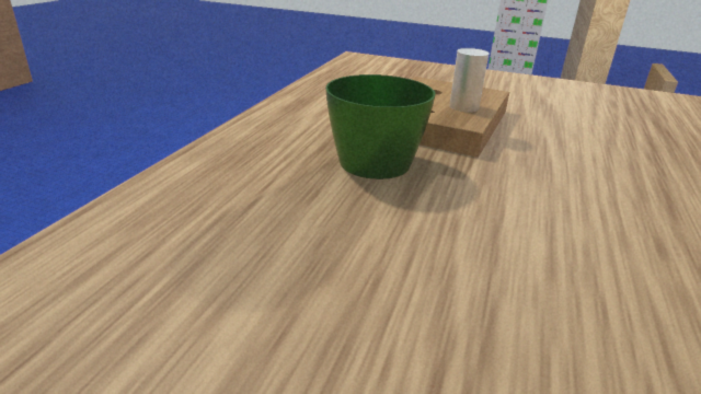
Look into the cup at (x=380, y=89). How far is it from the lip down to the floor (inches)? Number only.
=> 1.9
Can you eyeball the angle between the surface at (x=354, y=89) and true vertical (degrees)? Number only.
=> 8
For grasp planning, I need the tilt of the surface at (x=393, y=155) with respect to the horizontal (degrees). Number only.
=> 76
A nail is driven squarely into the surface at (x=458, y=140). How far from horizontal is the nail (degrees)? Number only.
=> 0
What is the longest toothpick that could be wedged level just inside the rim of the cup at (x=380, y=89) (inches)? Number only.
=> 2.6
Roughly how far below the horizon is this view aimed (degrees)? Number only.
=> 29
